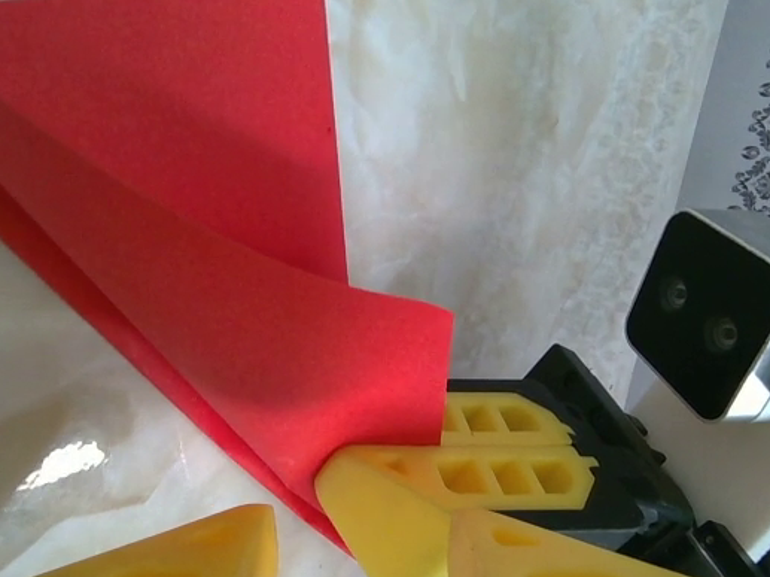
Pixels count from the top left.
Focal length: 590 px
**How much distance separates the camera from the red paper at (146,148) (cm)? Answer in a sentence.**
The depth is 9.4 cm.

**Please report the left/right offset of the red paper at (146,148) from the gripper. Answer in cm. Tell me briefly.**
Best guess: 3.5 cm to the left.

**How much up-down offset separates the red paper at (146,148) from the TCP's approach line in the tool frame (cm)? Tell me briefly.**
About 5.6 cm up.

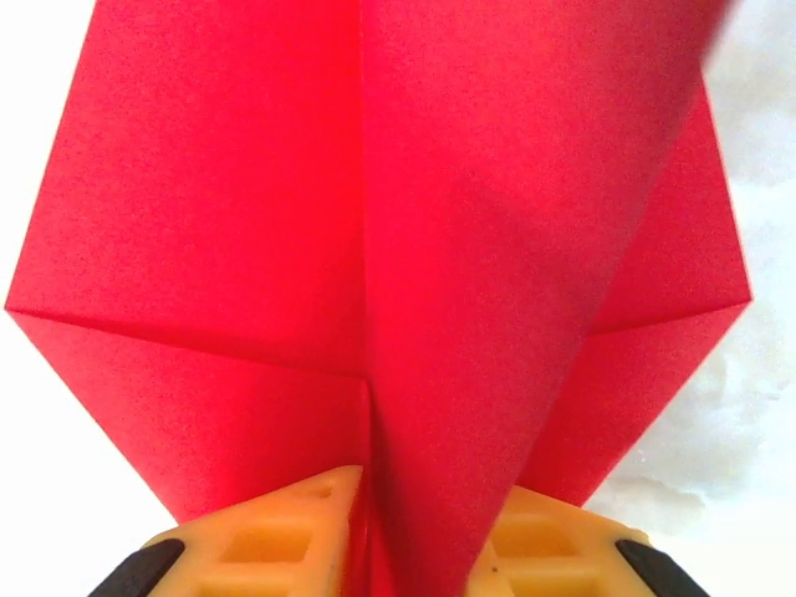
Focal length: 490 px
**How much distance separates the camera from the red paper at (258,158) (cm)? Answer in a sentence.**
The depth is 7.4 cm.

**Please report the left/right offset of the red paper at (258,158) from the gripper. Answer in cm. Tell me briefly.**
Best guess: 2.2 cm to the left.

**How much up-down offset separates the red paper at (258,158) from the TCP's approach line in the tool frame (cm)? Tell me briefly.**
About 6.0 cm up.

